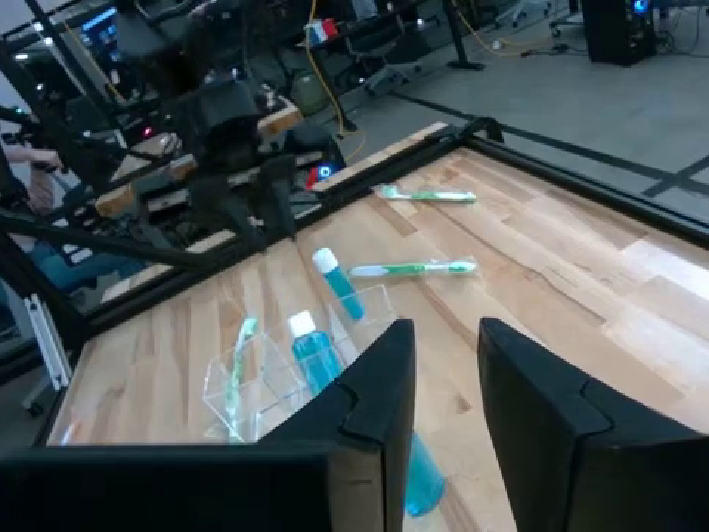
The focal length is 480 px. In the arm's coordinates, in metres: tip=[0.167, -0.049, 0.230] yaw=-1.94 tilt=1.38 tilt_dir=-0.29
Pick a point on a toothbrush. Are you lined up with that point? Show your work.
Toothbrush: pixel (460, 266)
Going straight down, the gripper lands: below the image
Gap right in the image ~ -0.041 m
Gap up in the image ~ 0.379 m
Image right, in the arm's axes = (cos(yaw), sin(yaw)) = (cos(-1.94), sin(-1.94)) = (-0.361, -0.933)
Image up, in the arm's axes = (-sin(yaw), cos(yaw)) = (0.933, -0.361)
Move = gap right * image right + gap up * image up = -0.041 * (-0.361, -0.933) + 0.379 * (0.933, -0.361) = (0.368, -0.099) m
New position = tip + move = (0.167, -0.049) + (0.368, -0.099) = (0.535, -0.148) m
Distance to move = sqrt(0.368**2 + (-0.099)**2) = 0.381 m
Lined up (within 0.02 m)? 0.381 >= 0.02, so no
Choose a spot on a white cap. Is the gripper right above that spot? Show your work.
White cap: pixel (302, 325)
Going straight down, the gripper lands: below the image
Gap right in the image ~ -0.180 m
Gap up in the image ~ 0.257 m
Image right, in the arm's axes = (cos(yaw), sin(yaw)) = (cos(-1.94), sin(-1.94)) = (-0.361, -0.933)
Image up, in the arm's axes = (-sin(yaw), cos(yaw)) = (0.933, -0.361)
Move = gap right * image right + gap up * image up = -0.180 * (-0.361, -0.933) + 0.257 * (0.933, -0.361) = (0.305, 0.075) m
New position = tip + move = (0.167, -0.049) + (0.305, 0.075) = (0.472, 0.026) m
Distance to move = sqrt(0.305**2 + 0.075**2) = 0.314 m
Lined up (within 0.02 m)? 0.314 >= 0.02, so no
